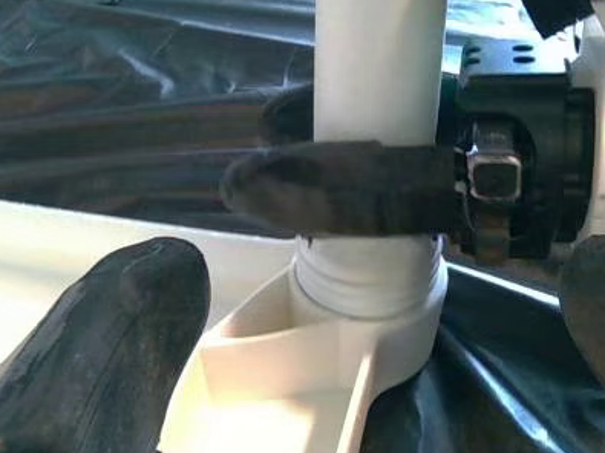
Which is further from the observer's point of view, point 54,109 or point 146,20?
point 146,20

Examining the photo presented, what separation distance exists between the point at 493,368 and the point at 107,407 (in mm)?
170

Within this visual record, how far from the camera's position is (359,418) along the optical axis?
0.581 ft

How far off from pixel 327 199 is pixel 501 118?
4.7cm

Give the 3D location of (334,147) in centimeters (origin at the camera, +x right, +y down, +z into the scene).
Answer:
(0.8, -1.9, 15.3)

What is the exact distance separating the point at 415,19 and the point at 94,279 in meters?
0.10

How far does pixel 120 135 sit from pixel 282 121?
0.16 metres

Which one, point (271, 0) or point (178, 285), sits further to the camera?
point (271, 0)

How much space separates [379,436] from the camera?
19.2 centimetres

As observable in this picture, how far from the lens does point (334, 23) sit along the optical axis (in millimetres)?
149

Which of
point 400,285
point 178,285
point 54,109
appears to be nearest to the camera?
point 178,285

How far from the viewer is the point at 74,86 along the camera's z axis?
36.6 centimetres

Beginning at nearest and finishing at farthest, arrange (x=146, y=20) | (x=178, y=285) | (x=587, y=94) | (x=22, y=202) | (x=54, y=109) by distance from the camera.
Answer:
(x=178, y=285), (x=587, y=94), (x=22, y=202), (x=54, y=109), (x=146, y=20)

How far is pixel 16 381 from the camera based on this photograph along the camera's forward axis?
0.206 feet

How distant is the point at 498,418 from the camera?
0.639 ft

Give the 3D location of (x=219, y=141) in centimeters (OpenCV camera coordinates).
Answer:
(-4.2, -4.4, 32.1)

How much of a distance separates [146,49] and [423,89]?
298mm

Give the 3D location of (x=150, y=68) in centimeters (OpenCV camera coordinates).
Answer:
(-9.3, -9.8, 38.5)

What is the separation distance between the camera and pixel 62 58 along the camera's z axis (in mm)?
399

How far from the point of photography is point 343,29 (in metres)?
0.15

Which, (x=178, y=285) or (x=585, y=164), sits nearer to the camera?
(x=178, y=285)

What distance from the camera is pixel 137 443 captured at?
7.6 cm
